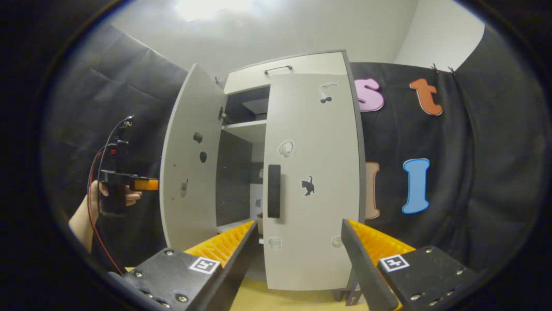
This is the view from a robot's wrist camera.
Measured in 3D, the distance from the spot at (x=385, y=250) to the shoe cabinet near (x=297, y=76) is 0.58 m.
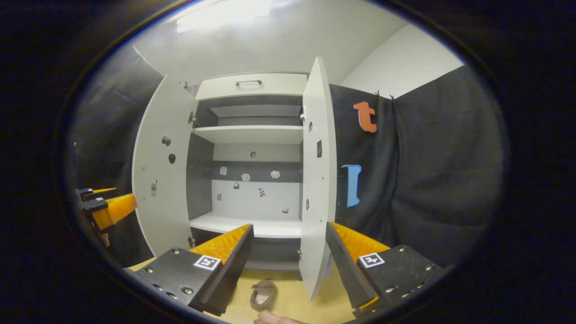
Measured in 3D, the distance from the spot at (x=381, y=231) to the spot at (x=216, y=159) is 1.34 m.
